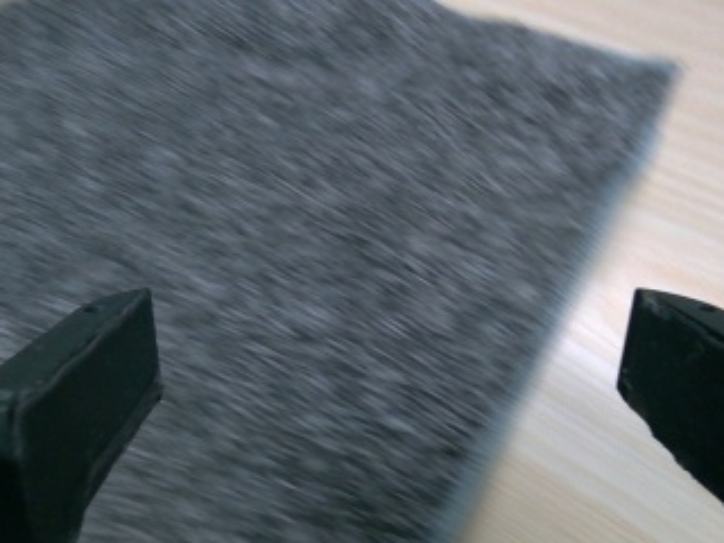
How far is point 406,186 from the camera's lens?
0.595ft

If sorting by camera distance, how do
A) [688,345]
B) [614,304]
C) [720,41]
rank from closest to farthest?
[688,345] < [614,304] < [720,41]

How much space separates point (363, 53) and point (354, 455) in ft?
0.543

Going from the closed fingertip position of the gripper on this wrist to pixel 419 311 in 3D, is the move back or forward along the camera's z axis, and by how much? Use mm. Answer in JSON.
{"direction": "forward", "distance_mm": 46}

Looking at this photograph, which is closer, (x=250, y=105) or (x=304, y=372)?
(x=304, y=372)

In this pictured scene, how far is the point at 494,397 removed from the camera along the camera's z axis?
14.6cm

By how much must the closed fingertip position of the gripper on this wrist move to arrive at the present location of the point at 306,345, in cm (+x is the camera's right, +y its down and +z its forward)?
(-2.2, 1.7, 4.2)

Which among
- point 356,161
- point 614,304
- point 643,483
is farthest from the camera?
point 356,161

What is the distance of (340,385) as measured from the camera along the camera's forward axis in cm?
14.8

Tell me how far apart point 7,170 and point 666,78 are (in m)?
0.268

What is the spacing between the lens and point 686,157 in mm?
186

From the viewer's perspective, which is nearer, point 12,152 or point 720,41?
point 12,152

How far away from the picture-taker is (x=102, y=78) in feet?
0.692

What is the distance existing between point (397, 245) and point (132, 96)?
133 mm

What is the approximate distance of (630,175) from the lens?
0.182 metres

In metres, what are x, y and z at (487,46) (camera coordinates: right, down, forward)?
(0.055, -0.098, 0.215)

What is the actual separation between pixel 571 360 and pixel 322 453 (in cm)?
8.0

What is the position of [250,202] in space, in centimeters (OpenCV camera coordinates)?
(-4.1, -2.5, 17.9)

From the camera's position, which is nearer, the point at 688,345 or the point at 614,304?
the point at 688,345

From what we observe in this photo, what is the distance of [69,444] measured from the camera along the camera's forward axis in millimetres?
62

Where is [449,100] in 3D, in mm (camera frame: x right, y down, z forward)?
(35, -69, 201)

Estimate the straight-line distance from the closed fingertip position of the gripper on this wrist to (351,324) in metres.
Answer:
0.046

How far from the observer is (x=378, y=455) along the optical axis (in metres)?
0.139

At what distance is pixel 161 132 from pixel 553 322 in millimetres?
163

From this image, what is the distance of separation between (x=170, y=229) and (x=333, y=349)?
0.075 meters

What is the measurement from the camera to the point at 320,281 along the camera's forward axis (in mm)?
164

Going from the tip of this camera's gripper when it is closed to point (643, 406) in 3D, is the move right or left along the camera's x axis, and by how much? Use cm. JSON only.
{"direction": "right", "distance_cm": 4.3}
